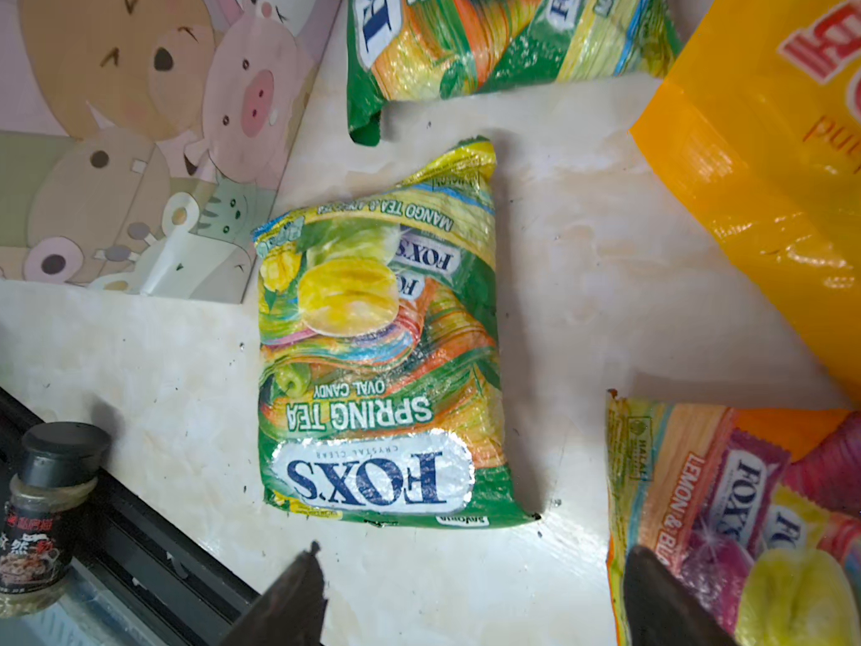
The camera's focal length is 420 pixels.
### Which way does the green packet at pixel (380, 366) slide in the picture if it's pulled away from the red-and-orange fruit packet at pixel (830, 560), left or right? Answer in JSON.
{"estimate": "left"}

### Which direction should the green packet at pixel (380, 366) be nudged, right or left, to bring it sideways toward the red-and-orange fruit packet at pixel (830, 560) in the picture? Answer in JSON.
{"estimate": "right"}

